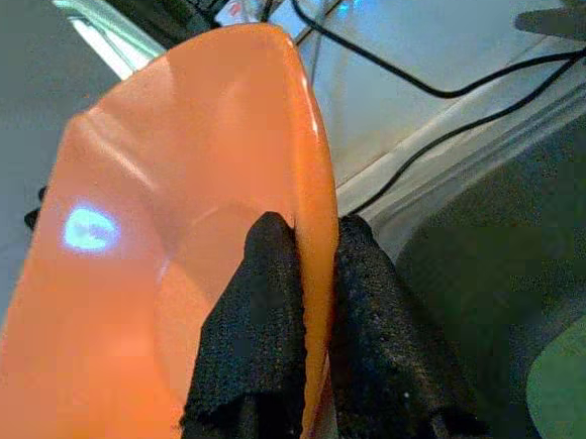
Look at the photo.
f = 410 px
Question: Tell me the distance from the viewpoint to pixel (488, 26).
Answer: 38.9 centimeters

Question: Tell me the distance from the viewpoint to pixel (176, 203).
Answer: 20.8 centimeters

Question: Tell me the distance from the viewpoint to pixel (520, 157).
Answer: 33.9 centimeters

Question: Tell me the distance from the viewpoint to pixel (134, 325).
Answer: 21.1 centimeters

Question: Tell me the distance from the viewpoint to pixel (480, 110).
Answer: 40.6 centimeters

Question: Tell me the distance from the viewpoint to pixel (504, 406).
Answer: 32.9 centimeters

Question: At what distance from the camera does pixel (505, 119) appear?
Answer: 38.9 centimeters

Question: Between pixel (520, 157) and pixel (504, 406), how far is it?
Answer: 20.1 centimeters

